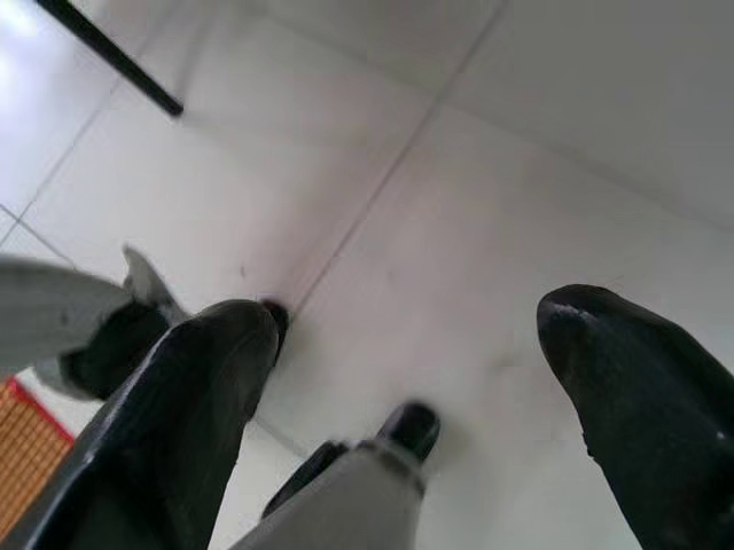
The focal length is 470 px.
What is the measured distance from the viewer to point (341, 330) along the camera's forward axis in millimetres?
668

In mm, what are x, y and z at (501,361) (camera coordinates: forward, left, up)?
(622, -184, -123)

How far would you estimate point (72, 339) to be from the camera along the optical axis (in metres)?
0.324

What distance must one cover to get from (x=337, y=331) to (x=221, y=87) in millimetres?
531

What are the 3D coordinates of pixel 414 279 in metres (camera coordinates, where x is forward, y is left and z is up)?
(0.670, -0.071, -0.013)

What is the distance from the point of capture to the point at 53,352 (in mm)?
318

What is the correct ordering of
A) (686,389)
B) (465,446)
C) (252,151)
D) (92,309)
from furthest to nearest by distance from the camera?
(252,151) > (465,446) > (92,309) > (686,389)

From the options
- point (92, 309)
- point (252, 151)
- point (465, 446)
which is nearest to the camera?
point (92, 309)

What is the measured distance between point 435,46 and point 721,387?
0.872m

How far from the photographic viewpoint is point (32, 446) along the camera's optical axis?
2.337 ft

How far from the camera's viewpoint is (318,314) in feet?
2.236

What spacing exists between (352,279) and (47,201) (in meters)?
0.609

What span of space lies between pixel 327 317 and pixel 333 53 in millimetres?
510

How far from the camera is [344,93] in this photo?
0.835 metres

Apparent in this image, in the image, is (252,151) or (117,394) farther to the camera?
(252,151)

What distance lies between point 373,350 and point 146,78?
578 millimetres

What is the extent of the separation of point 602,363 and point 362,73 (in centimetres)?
85.1

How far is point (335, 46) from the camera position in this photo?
0.866 meters

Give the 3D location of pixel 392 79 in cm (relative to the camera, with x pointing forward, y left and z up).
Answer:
(82.6, -4.9, 34.0)

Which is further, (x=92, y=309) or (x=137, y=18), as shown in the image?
(x=137, y=18)

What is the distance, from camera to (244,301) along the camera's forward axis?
9.9cm

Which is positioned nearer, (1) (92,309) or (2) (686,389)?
(2) (686,389)

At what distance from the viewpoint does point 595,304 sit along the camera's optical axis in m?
0.083
